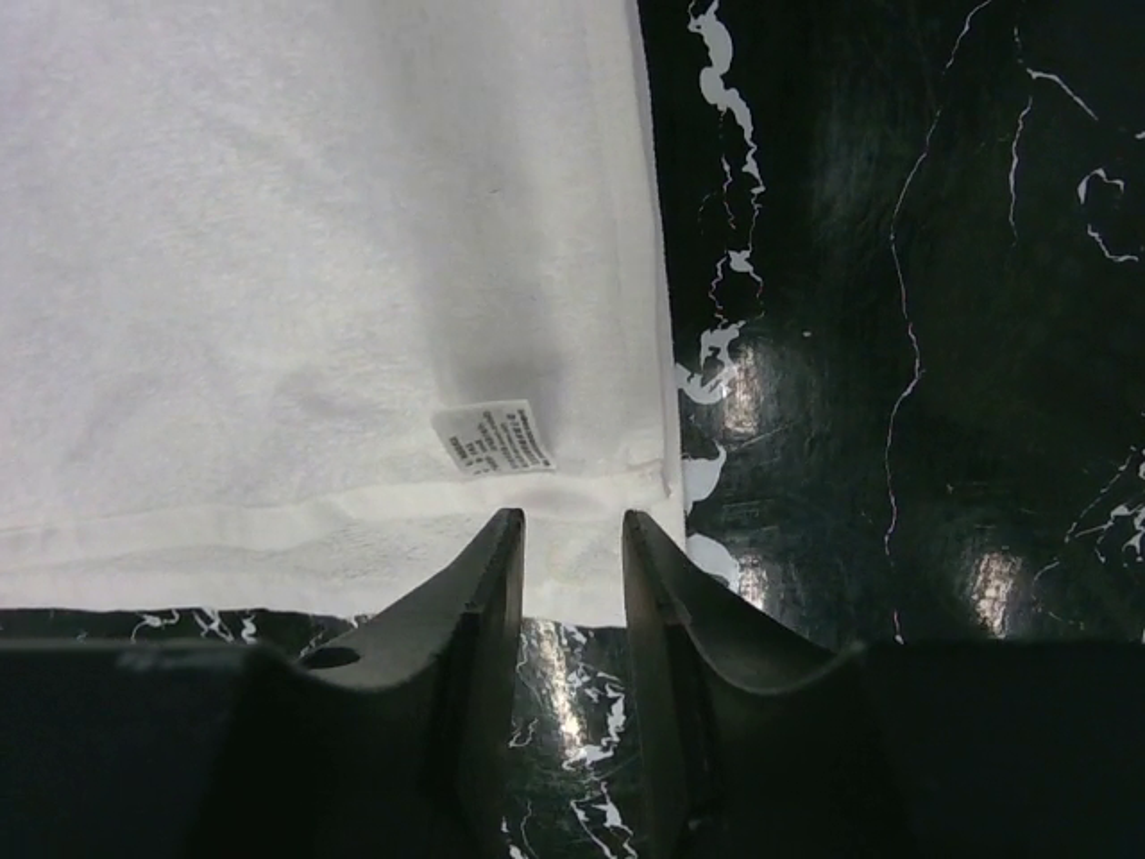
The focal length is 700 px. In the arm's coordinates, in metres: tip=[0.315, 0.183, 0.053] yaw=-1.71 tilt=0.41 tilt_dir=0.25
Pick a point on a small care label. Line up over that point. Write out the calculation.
Small care label: at (487, 437)
Spot straight below the gripper: (599, 433)
Error right in the picture ≈ -0.030 m
Error up in the picture ≈ -0.001 m
Picture right, in the arm's axes = (cos(yaw), sin(yaw)) = (cos(-1.71), sin(-1.71)) = (-0.139, -0.990)
Picture up, in the arm's axes = (-sin(yaw), cos(yaw)) = (0.990, -0.139)
Move = error right × picture right + error up × picture up = -0.030 × (-0.139, -0.990) + (-0.001) × (0.990, -0.139) = (0.003, 0.030) m
New position = tip + move = (0.315, 0.183) + (0.003, 0.030) = (0.318, 0.213) m
Distance to move = √(0.003² + 0.030²) = 0.030 m
Lined up before the move (within 0.02 m)? 0.030 ≥ 0.02, so no
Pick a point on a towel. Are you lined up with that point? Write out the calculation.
Towel: at (335, 296)
Spot straight below the gripper: (599, 433)
Error right in the picture ≈ -0.067 m
Error up in the picture ≈ 0.036 m
Picture right, in the arm's axes = (cos(yaw), sin(yaw)) = (cos(-1.71), sin(-1.71)) = (-0.139, -0.990)
Picture up, in the arm's axes = (-sin(yaw), cos(yaw)) = (0.990, -0.139)
Move = error right × picture right + error up × picture up = -0.067 × (-0.139, -0.990) + 0.036 × (0.990, -0.139) = (0.045, 0.061) m
New position = tip + move = (0.315, 0.183) + (0.045, 0.061) = (0.360, 0.244) m
Distance to move = √(0.045² + 0.061²) = 0.076 m
Lined up (within 0.02 m)? 0.076 ≥ 0.02, so no
